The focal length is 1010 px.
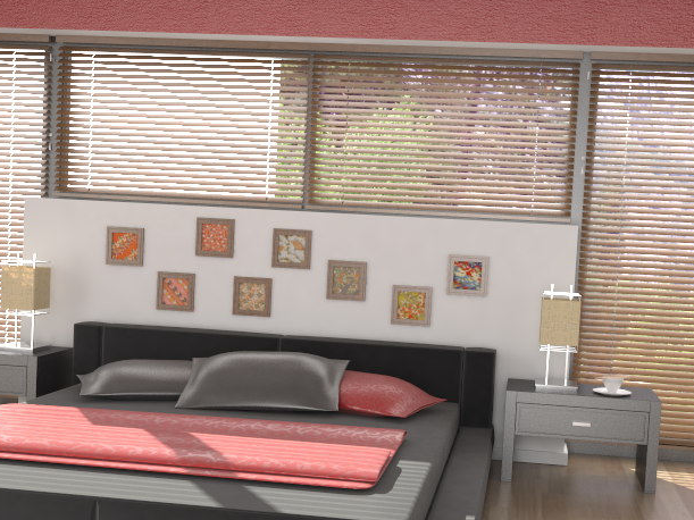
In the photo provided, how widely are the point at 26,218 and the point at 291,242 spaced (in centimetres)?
144

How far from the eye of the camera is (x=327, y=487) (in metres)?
3.17

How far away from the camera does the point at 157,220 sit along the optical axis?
5.32 m

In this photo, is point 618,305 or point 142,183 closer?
point 618,305

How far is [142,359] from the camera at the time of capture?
5.16 metres

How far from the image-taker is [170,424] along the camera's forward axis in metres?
3.92

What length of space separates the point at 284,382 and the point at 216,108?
1.87 meters

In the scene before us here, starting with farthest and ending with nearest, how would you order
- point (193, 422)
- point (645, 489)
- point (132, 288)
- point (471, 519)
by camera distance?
point (132, 288), point (645, 489), point (193, 422), point (471, 519)

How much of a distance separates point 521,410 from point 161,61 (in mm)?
2764

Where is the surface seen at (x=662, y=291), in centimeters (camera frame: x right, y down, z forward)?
(164, 16, 515)

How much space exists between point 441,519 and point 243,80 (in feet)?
9.86

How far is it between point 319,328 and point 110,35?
198 centimetres

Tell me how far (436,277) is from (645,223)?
1.13 meters

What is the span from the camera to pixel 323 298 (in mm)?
5175

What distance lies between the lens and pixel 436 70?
212 inches

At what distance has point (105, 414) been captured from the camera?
4.02 metres

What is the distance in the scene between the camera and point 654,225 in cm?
514

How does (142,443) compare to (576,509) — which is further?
(576,509)

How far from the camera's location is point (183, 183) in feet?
18.3

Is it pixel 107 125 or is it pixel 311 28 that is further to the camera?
pixel 107 125

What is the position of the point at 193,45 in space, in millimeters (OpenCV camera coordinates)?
(-824, -1154, 5532)

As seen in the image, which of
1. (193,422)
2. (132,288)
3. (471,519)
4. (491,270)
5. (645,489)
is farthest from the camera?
(132,288)

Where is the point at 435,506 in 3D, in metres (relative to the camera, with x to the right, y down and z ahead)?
(0.31, 0.85, 3.44)
